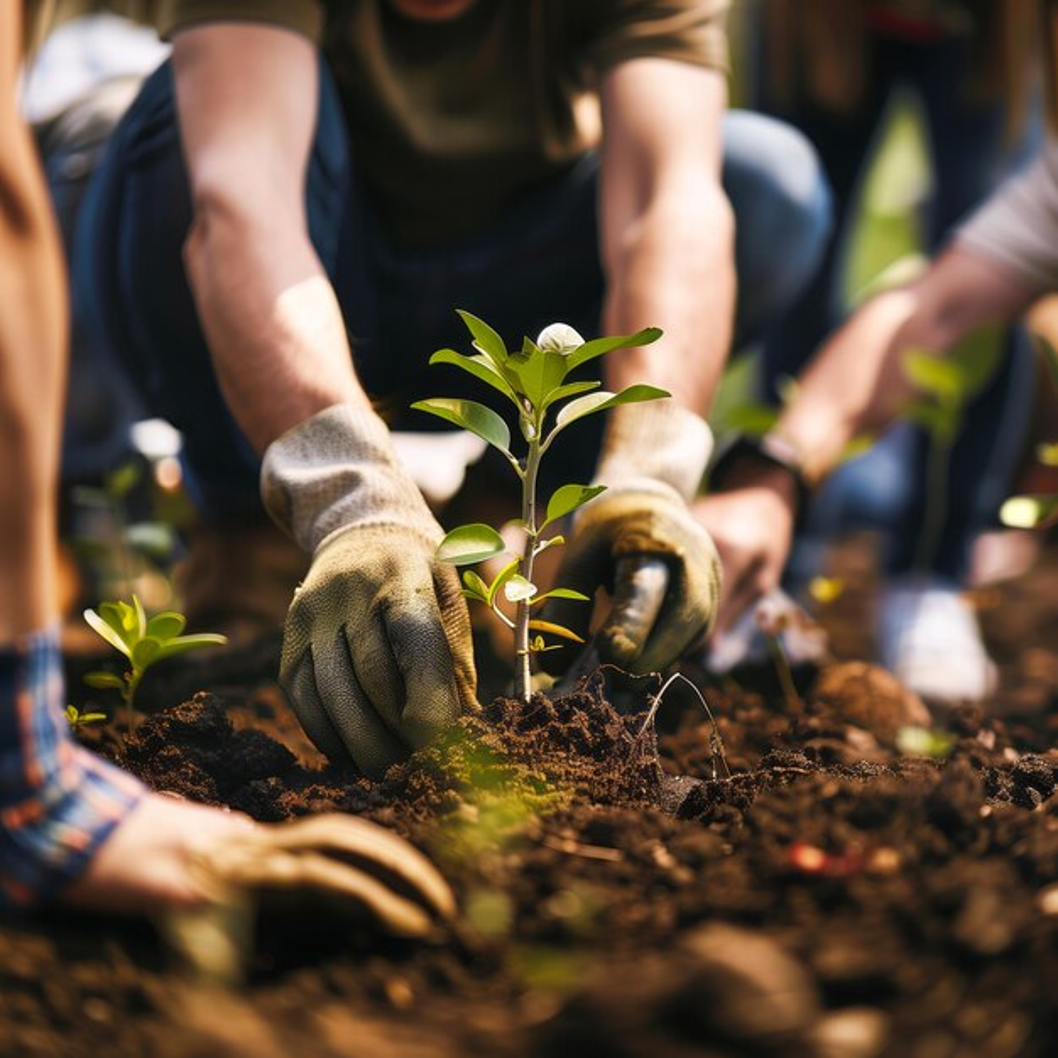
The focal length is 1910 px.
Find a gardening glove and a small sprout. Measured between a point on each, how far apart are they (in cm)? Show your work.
Gardening glove: pixel (367, 594), depth ≈ 111.7 cm
Small sprout: pixel (538, 433), depth ≈ 109.7 cm
Difference across the image ≈ 13.6 cm
Depth difference = 111.7 - 109.7 = 2.0 cm
Straight-line distance = √(difference across the image² + depth difference²) = √(13.6² + 2.0²) = 13.7 cm
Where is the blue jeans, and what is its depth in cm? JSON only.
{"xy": [398, 278], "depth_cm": 160.2}
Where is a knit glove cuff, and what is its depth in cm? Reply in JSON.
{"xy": [340, 479], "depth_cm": 117.7}
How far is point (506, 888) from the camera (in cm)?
96.7
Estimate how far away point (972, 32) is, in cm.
193.4
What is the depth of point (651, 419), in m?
1.283
